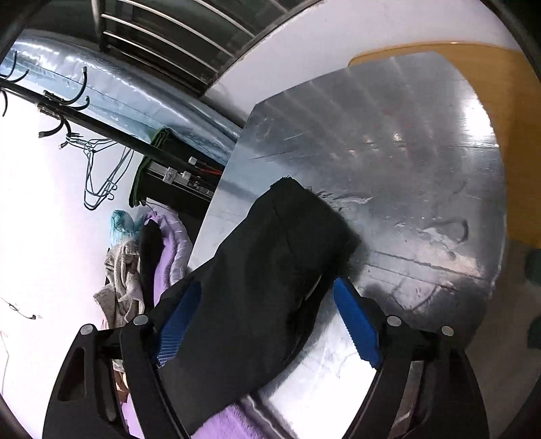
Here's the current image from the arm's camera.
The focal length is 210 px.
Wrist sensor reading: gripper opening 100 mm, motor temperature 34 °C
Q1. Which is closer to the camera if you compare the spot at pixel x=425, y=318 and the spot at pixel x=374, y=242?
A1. the spot at pixel x=425, y=318

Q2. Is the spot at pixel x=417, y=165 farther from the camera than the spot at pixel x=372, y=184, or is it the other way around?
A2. the spot at pixel x=372, y=184

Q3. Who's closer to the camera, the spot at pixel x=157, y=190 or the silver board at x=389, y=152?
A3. the silver board at x=389, y=152

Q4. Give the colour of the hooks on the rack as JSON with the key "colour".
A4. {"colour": "black"}

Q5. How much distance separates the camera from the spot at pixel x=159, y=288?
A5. 51.0 centimeters

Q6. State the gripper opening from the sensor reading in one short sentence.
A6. The gripper opening is 100 mm.

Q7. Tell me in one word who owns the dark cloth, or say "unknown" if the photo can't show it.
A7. Unknown

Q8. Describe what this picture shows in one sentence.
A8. A tilted, close-up view from a gripper shows a dark cloth lying on a shiny silver surface, with more fabric piled nearby and a coat rack with black hooks against a white wall.

